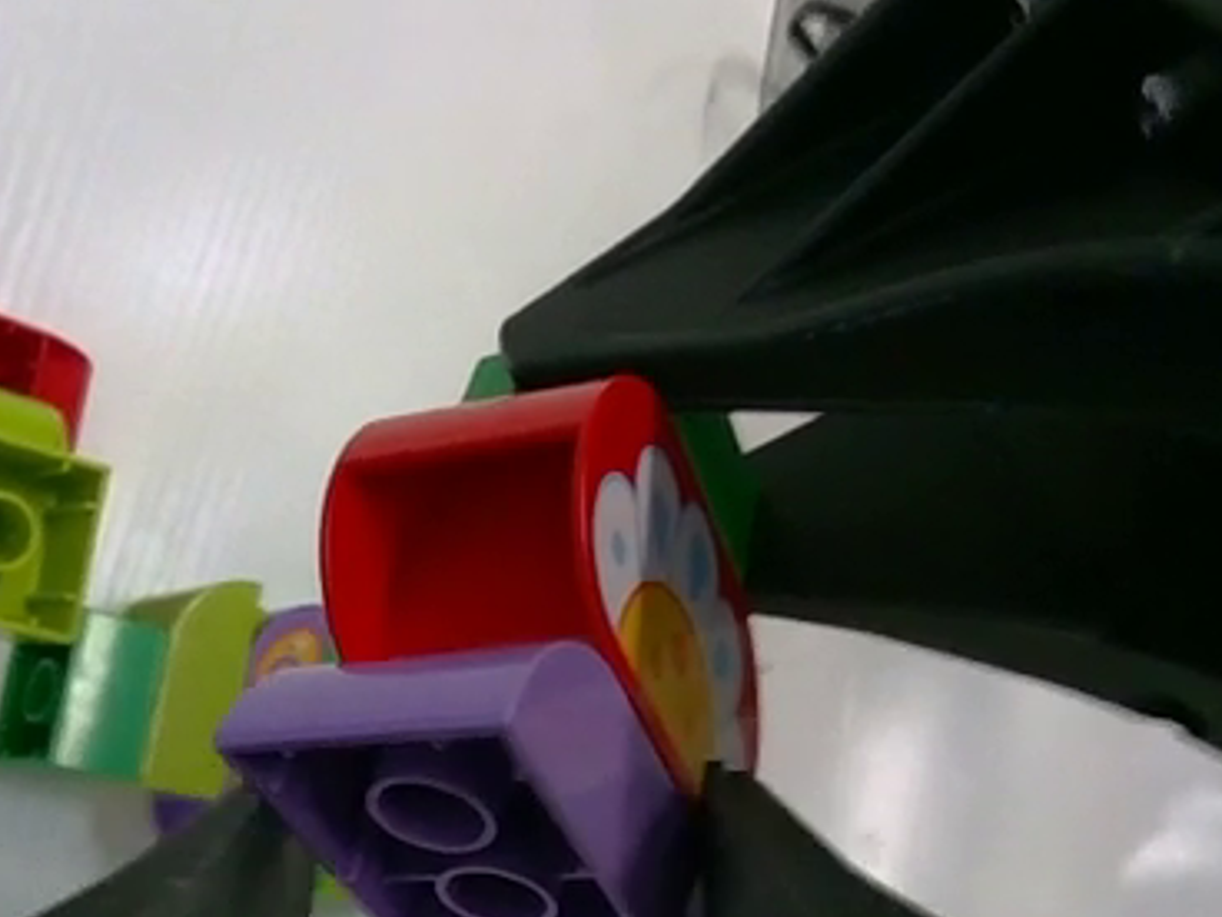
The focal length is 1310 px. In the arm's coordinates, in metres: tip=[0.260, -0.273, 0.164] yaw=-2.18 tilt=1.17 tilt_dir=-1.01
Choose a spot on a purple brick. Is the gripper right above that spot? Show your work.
Purple brick: pixel (483, 835)
Where the gripper would land: (501, 797)
Offset right in the image ≈ -0.016 m
Offset up in the image ≈ -0.004 m
Image right, in the arm's axes = (cos(yaw), sin(yaw)) = (cos(-2.18), sin(-2.18)) = (-0.572, -0.820)
Image up, in the arm's axes = (-sin(yaw), cos(yaw)) = (0.820, -0.572)
Move = offset right × image right + offset up × image up = -0.016 × (-0.572, -0.820) + (-0.004) × (0.820, -0.572) = (0.006, 0.015) m
Target = tip + move = (0.260, -0.273) + (0.006, 0.015) = (0.266, -0.258) m
Length of the move = √(0.006² + 0.015²) = 0.016 m
Lined up (within 0.02 m)? 0.016 < 0.02, so yes
